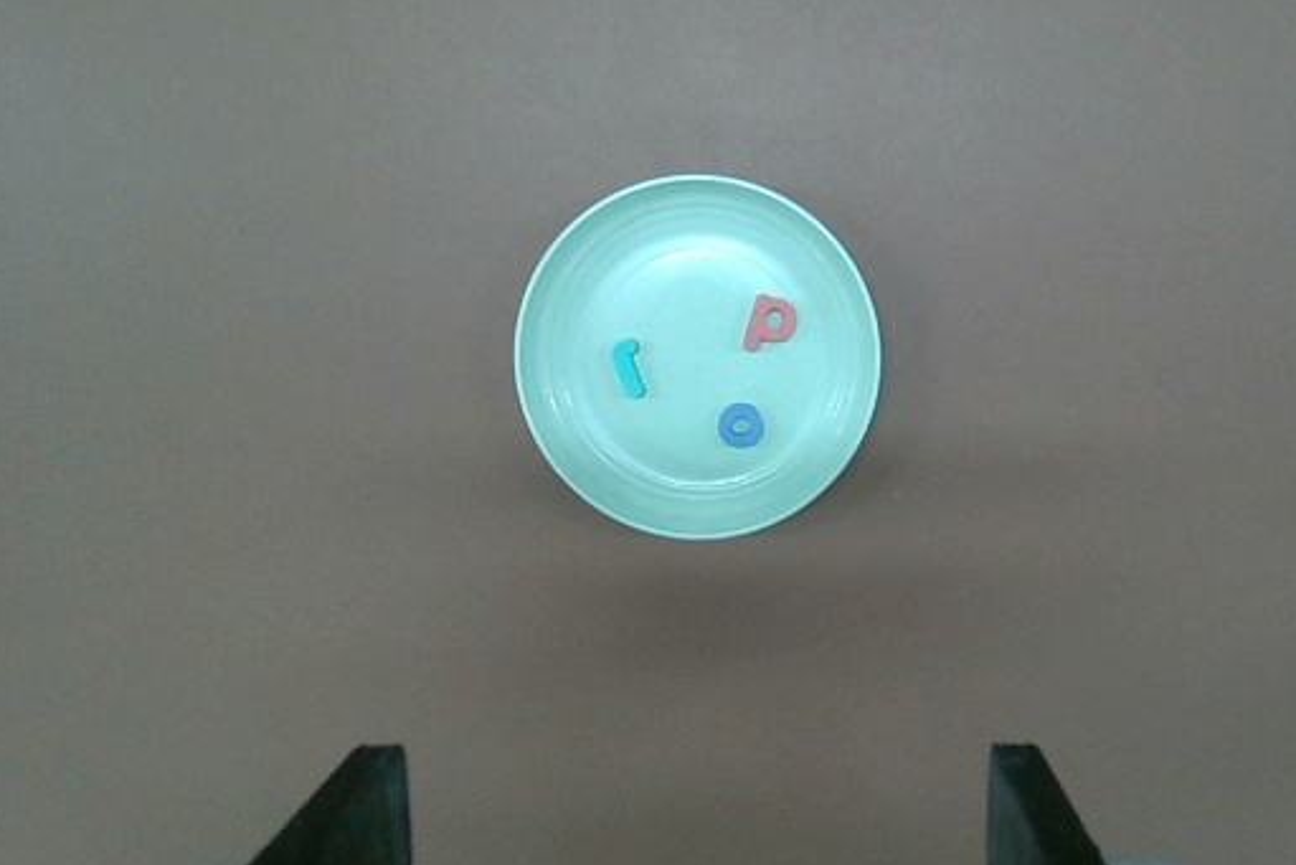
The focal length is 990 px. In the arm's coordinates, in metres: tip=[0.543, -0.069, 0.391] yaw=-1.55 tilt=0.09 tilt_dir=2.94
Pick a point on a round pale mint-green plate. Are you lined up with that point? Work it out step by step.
Round pale mint-green plate: at (668, 262)
Going straight down, the gripper lands at: (759, 381)
Error right in the picture ≈ -0.050 m
Error up in the picture ≈ 0.067 m
Picture right, in the arm's axes = (cos(yaw), sin(yaw)) = (cos(-1.55), sin(-1.55)) = (0.021, -1.000)
Picture up, in the arm's axes = (-sin(yaw), cos(yaw)) = (1.000, 0.021)
Move = error right × picture right + error up × picture up = -0.050 × (0.021, -1.000) + 0.067 × (1.000, 0.021) = (0.066, 0.051) m
New position = tip + move = (0.543, -0.069) + (0.066, 0.051) = (0.609, -0.018) m
Distance to move = √(0.066² + 0.051²) = 0.083 m
Lined up (within 0.02 m)? 0.083 ≥ 0.02, so no
